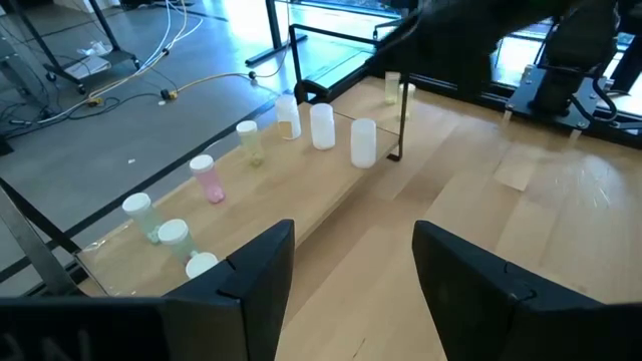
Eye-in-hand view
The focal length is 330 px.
Please indicate whether the white cap at (x=204, y=259) is to the left or right of the robot's gripper in the image.
(A) left
(B) right
A
Determine whether the white cap at (x=204, y=259) is down or up from the pink bottle at (x=202, y=164) in the image.
(A) up
(B) down
B
In terms of horizontal position, is the pink bottle at (x=202, y=164) to the right of the gripper?
(A) No
(B) Yes
A
